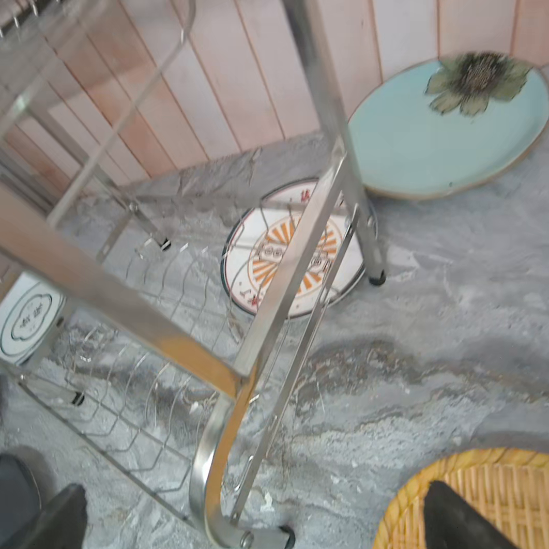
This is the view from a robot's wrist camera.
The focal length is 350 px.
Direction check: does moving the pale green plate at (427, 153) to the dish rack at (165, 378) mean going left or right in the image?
left
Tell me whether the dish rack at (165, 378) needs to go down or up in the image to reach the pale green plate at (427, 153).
up
